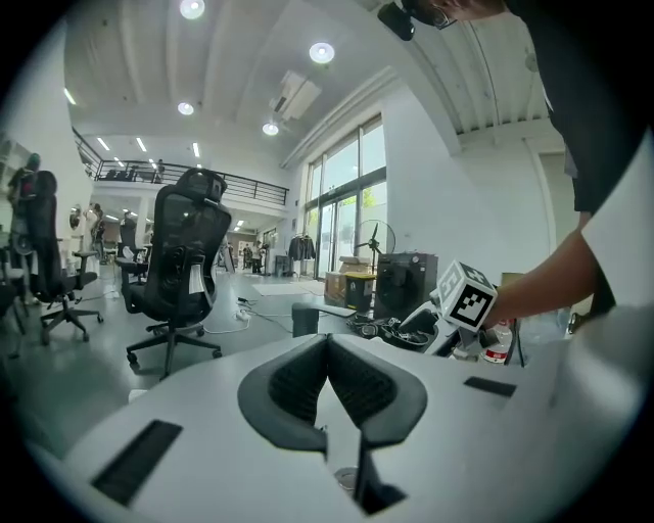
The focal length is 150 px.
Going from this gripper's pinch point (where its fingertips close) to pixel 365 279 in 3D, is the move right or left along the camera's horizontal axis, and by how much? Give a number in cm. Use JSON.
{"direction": "right", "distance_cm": 58.3}

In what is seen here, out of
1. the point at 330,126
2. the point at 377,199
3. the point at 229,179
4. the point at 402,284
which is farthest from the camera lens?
the point at 229,179

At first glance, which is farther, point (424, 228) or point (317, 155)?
point (317, 155)

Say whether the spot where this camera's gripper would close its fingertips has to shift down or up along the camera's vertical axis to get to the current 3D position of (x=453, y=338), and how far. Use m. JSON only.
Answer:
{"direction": "down", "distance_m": 0.072}

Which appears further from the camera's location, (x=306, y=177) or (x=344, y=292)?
(x=306, y=177)

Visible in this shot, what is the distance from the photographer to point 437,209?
2.04 m

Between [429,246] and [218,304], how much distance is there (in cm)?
328.9

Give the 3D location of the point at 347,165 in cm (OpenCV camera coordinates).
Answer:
(65.7, -284.4, 424.5)

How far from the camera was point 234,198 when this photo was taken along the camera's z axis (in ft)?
17.68

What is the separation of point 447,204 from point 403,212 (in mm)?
761

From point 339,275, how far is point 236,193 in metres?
5.49

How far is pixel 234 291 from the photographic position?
271.1cm

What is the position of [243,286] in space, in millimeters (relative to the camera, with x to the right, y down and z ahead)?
(-1897, 623, 3281)

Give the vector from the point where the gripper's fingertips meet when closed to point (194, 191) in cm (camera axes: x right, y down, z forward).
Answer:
(-70.1, -41.3, 51.9)

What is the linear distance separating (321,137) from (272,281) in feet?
17.35

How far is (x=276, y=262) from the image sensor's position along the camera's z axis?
6397 mm

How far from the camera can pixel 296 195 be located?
6152 mm

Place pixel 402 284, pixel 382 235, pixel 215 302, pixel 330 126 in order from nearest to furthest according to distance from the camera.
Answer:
pixel 402 284
pixel 215 302
pixel 382 235
pixel 330 126

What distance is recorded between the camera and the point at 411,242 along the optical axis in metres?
2.41

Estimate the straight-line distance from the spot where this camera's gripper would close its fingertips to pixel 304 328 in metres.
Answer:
0.13

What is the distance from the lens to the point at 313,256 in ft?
17.46

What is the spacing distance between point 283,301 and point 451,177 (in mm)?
3375

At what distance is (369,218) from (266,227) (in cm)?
578.0

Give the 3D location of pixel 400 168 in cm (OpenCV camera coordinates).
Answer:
(140.6, -174.9, 253.2)

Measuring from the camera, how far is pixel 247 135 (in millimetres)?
5049

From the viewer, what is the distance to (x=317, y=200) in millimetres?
5425

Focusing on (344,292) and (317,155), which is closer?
(344,292)
